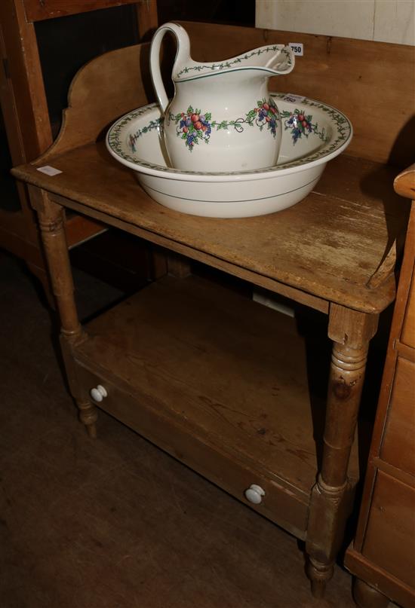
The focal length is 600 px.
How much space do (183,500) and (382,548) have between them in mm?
497

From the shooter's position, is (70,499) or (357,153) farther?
(70,499)

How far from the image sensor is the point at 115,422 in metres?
1.50

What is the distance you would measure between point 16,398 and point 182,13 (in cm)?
141

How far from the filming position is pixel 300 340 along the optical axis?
4.24 ft

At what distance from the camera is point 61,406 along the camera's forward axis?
1.56 m

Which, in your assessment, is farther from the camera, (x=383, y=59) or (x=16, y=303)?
(x=16, y=303)

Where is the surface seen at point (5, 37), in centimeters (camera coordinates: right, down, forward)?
(-38, -50, 113)

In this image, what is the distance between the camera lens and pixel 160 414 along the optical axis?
1.16 m

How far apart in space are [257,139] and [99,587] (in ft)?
2.85

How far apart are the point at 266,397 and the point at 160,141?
0.51 metres

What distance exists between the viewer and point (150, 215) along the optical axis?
897mm

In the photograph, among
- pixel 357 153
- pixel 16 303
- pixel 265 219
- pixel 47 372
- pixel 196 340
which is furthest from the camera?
pixel 16 303

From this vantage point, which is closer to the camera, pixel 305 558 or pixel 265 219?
pixel 265 219

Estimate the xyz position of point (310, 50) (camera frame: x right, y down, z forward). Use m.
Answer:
(0.18, -0.45, 1.08)

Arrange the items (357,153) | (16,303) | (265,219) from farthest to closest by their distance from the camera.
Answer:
(16,303)
(357,153)
(265,219)

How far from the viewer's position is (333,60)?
1.06m

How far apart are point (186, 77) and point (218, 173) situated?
6.4 inches

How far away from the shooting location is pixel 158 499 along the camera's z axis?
1307 millimetres

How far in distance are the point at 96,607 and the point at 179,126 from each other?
34.1 inches

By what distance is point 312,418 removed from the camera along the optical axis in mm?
1093

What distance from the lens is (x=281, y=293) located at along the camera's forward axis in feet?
2.67

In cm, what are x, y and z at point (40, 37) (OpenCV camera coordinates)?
(-33, -52, 117)
